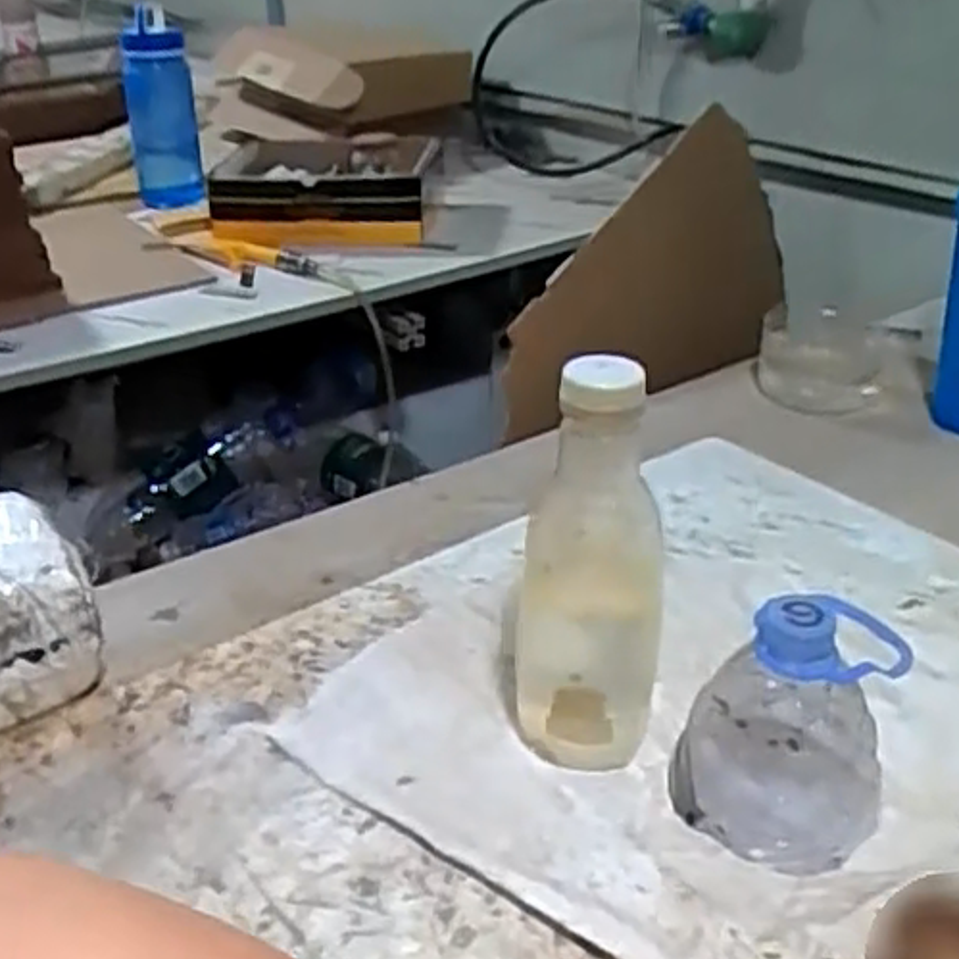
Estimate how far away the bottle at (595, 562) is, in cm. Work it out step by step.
Edge pixels: (614, 353), (569, 767)
Actual size ≈ 21.5 cm
Size in the image = sqrt((614 - 569)^2 + (767 - 353)^2) = 416 px
Focal length ≈ 1140 px
Depth = focal length * actual size / size in the image = 1140 * 21.5 / 416 = 58.9 cm
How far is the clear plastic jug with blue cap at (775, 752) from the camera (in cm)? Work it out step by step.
Edge pixels: (840, 598), (746, 859)
Actual size ≈ 13.6 cm
Size in the image = sqrt((840 - 746)^2 + (859 - 598)^2) = 277 px
Depth = focal length * actual size / size in the image = 1140 * 13.6 / 277 = 56.0 cm
